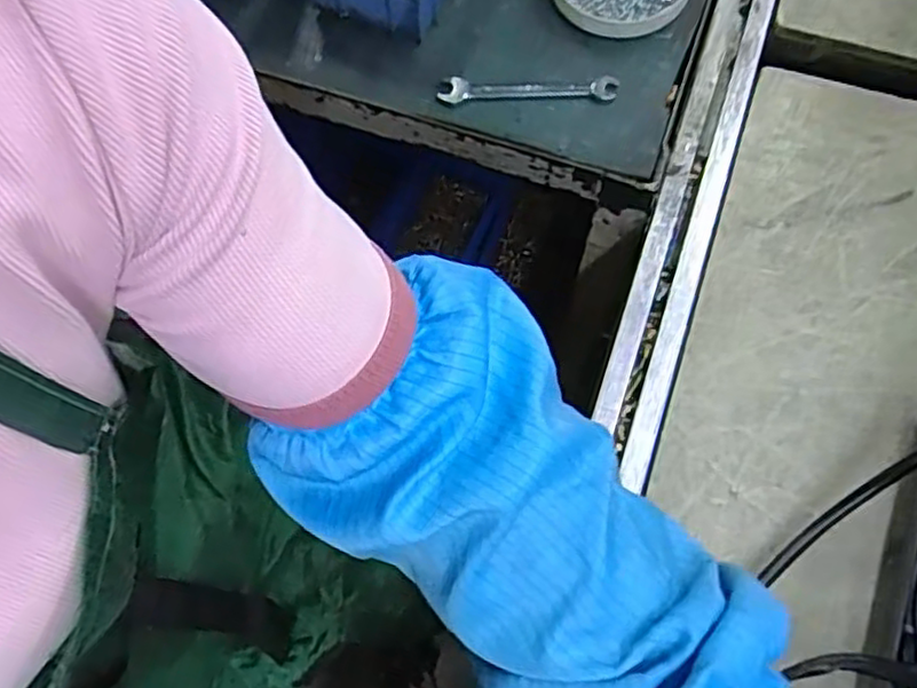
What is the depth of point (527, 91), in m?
0.527
